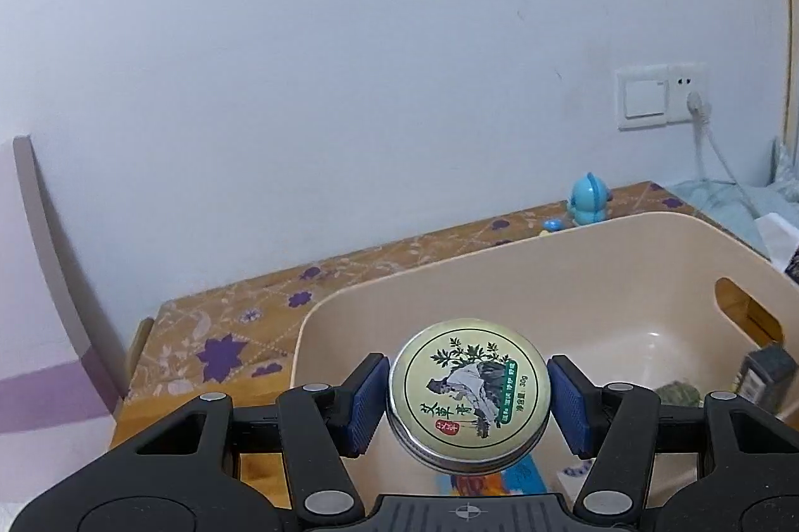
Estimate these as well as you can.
### Need depth of the dark box from the camera. Measure in mm.
202 millimetres

### In the real world, how wide is the round gold tin in mm?
46 millimetres

### how far apart the dark box at [765, 372] and the beige plastic bin at [597, 256]
Measure in mm.
171 millimetres

### Of the round gold tin and the patterned cloth, which lies nearer to the camera?
The round gold tin

